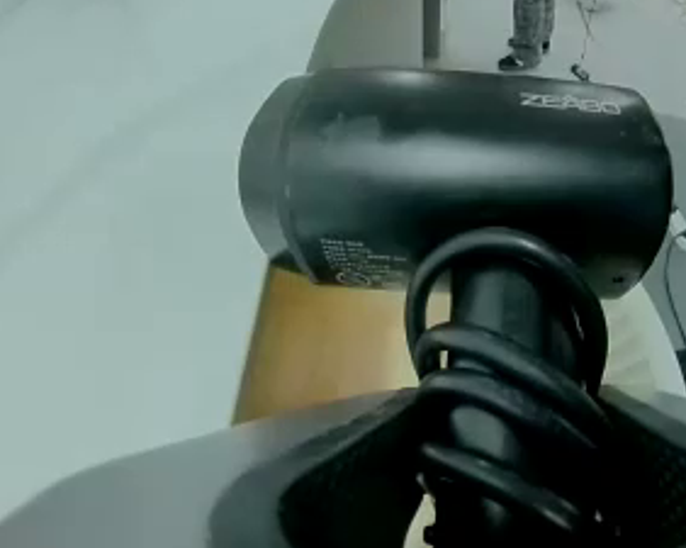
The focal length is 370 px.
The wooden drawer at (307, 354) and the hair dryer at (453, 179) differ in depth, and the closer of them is the hair dryer.
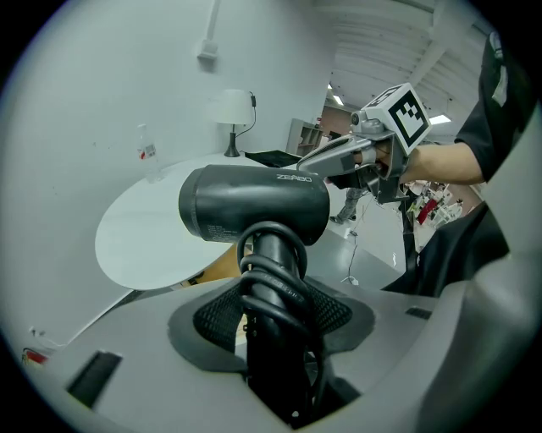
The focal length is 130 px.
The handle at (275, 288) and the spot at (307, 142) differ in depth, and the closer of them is the handle at (275, 288).
